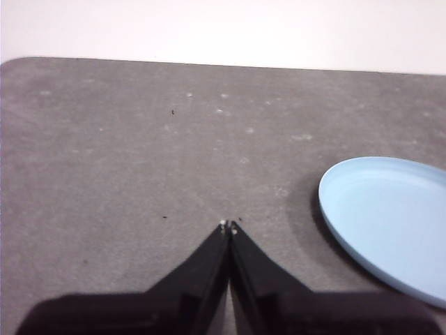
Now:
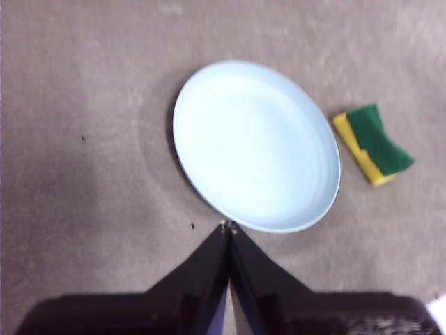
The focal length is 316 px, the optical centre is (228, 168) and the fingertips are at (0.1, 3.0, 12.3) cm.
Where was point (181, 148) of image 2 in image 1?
[331, 228]
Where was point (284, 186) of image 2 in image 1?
out of view
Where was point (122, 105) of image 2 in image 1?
[270, 196]
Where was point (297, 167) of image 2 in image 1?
out of view
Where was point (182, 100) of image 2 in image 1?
[324, 188]
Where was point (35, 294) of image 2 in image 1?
out of view
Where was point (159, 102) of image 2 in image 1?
[302, 194]
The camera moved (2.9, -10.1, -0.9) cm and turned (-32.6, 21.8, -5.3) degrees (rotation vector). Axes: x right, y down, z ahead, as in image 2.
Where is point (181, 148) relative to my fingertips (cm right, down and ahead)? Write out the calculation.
Same point in image 1: (331, 228)
Lens distortion: small
Corrected for the turn = (331, 228) rotated by (32.6, -21.8, 5.3) degrees = (209, 45)
Shift in y = 45 - 148 = -103 px
Pixels from centre = 45 - 168 = -123 px
Depth = (focal length × move down - pixels from centre × move ahead) / shift = (316 × (-10.1) - (-123) × (-0.9)) / (-103) = (-3191.6 - 110.7) / (-103) = -3302.3 / (-103) = 32.1 cm
Right of the camera = (x - centre x) × depth / focal length = (181 - 228) × 32.1 / 316 = -4.8 cm
Down from the camera = (y - centre y) × depth / focal length = (148 - 168) × 32.1 / 316 = -2.0 cm
From the fingertips = (right, down, depth) - fingertips = (-4.8, -2.0, 32.1) - (0.1, 3.0, 12.3) = (-4.9, -5.0, 19.8) cm
Would closing now pinch that exact spot? no
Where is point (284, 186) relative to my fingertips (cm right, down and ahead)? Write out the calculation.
Same point in image 1: out of view, so can't triangulate
Depth ≈ 35.3 cm
Right of the camera = (x - centre x) × depth / focal length = (284 - 228) × 35.3 / 316 = 6.3 cm
Down from the camera = (y - centre y) × depth / focal length = (186 - 168) × 35.3 / 316 = 2.0 cm
From the fingertips = (right, down, depth) - fingertips = (6.3, 2.0, 35.3) - (0.1, 3.0, 12.3) = (6.2, -1.0, 23.0) cm
Would closing now pinch that exact spot? no
